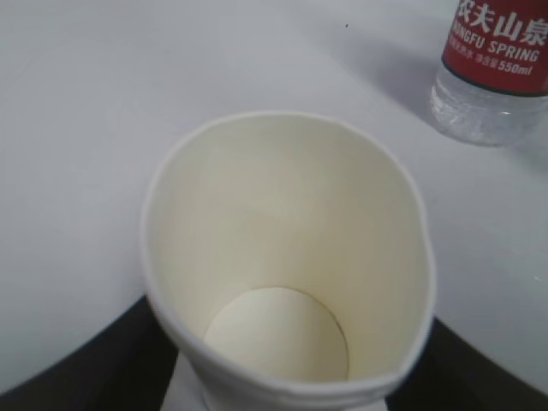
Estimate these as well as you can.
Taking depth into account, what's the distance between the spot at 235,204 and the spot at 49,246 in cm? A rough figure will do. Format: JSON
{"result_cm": 10}
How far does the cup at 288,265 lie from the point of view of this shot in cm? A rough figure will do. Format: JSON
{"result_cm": 16}
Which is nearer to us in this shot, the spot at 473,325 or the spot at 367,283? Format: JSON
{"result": "spot at 367,283"}
